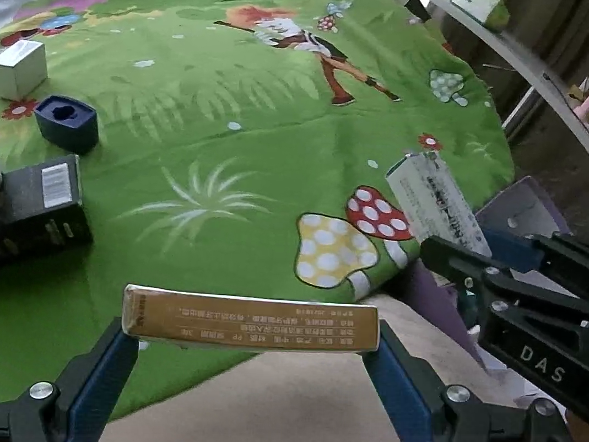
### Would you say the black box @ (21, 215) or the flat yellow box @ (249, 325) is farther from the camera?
The black box.

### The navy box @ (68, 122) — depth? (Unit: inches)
7.9in.

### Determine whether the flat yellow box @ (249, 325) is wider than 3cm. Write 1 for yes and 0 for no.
0

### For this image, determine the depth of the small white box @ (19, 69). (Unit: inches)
8.5in.

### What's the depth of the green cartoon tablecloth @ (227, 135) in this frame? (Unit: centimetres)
25.5cm.

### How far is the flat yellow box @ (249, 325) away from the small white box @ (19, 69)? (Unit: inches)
11.0in.

